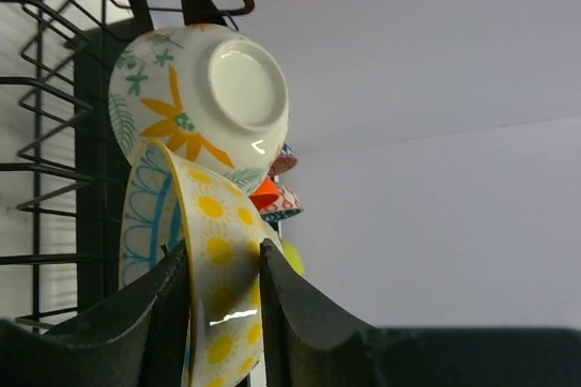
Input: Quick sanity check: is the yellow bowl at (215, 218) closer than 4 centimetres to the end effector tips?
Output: yep
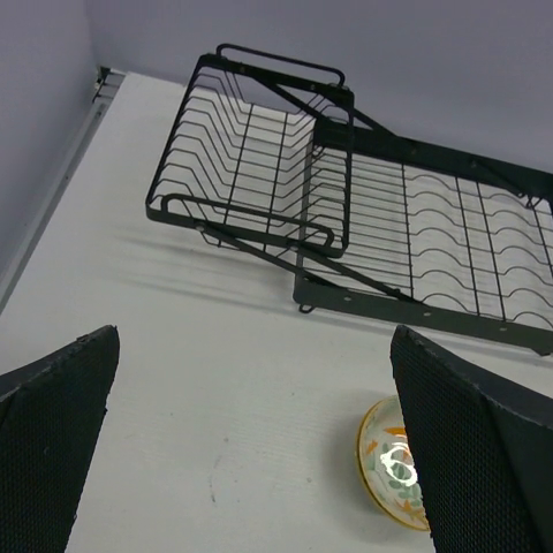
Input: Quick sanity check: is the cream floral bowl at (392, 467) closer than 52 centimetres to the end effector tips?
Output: yep
